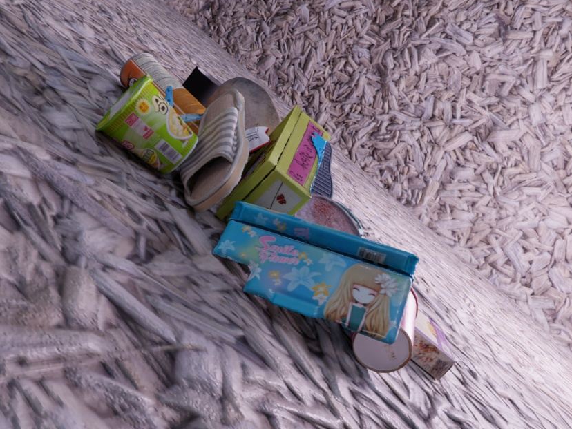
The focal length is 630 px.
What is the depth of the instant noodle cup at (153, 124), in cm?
83.7
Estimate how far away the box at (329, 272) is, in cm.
74.6
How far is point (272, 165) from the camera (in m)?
0.889
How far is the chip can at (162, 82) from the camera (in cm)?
108.0
